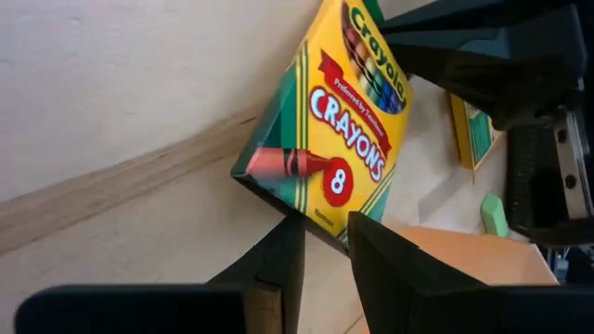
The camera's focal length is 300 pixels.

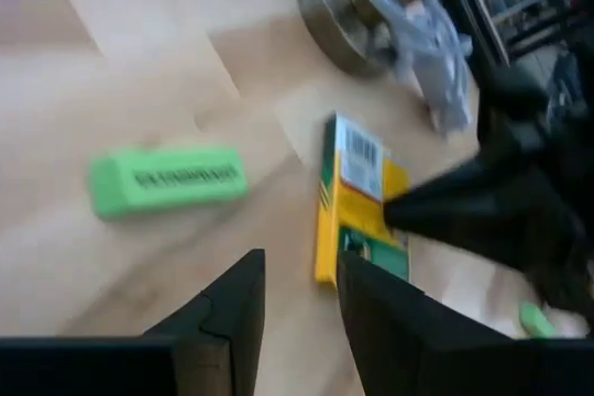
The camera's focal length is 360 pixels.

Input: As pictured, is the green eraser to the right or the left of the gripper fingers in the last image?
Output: left
